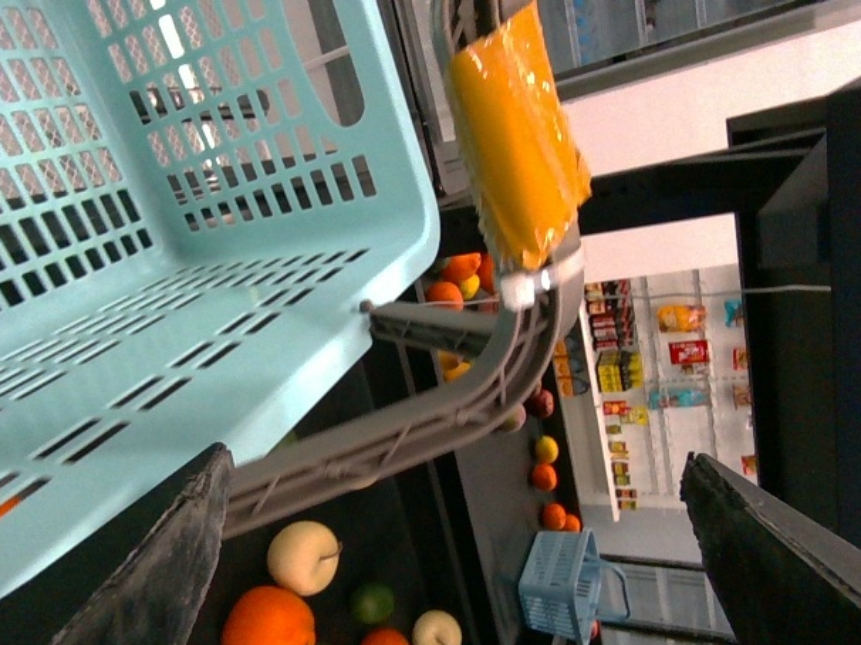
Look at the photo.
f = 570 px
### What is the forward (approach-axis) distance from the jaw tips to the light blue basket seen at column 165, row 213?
30.6 cm.

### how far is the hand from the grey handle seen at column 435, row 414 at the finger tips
I estimate 4.4 cm.

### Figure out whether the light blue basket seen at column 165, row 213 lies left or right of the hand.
Should be left.

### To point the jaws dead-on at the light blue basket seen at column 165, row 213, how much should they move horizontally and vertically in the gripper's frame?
Go 17.4 cm left and 4.6 cm down.

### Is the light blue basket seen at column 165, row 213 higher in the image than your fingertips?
Yes.

